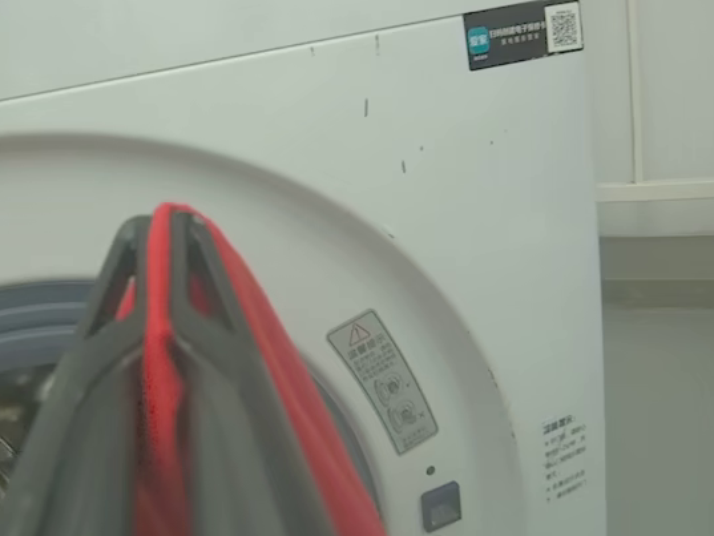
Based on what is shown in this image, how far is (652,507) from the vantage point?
3.536 ft

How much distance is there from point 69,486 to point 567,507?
0.38 metres

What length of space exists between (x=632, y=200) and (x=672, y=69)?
324 mm

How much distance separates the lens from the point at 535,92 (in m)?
0.32

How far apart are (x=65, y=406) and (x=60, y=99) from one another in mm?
176

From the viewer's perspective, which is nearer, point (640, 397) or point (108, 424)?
point (108, 424)

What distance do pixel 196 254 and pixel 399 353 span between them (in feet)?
0.83

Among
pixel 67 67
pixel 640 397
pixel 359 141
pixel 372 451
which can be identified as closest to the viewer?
pixel 67 67

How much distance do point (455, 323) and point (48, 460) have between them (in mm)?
281

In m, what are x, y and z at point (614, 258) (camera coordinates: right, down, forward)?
(0.587, -0.029, 1.768)

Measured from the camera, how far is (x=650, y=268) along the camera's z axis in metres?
1.71

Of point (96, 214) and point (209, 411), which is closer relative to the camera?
point (209, 411)

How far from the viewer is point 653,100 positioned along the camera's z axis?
5.756 feet

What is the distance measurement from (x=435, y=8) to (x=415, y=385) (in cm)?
17.8

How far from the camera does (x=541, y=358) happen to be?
1.187ft

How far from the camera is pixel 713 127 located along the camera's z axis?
1758 millimetres

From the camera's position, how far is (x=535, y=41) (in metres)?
0.32

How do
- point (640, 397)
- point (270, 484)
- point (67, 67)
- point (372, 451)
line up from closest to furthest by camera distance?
point (270, 484) < point (67, 67) < point (372, 451) < point (640, 397)

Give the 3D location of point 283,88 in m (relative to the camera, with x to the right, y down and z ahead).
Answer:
(-0.028, -0.070, 0.255)

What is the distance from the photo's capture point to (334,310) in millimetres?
313

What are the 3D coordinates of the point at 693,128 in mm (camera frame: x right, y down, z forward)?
(770, -336, 1767)

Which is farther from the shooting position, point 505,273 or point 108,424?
point 505,273

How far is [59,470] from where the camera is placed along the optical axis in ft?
0.20
